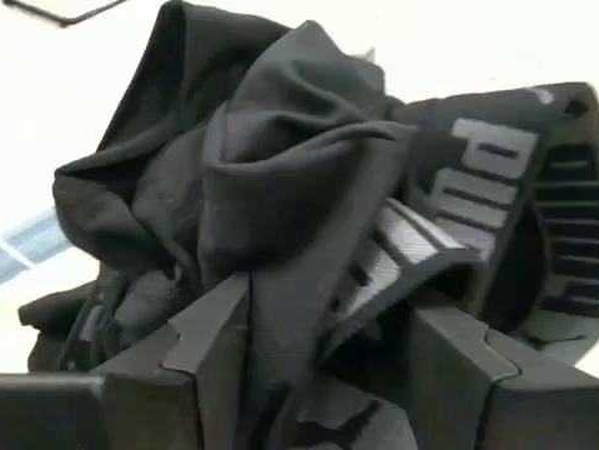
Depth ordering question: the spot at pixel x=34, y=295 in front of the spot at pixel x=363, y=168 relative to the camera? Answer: No
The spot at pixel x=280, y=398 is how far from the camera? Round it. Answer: About 9 centimeters
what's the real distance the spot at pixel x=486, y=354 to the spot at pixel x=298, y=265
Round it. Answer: About 4 centimeters
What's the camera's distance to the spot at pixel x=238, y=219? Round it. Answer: About 9 centimeters
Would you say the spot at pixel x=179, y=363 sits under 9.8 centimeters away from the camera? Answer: Yes
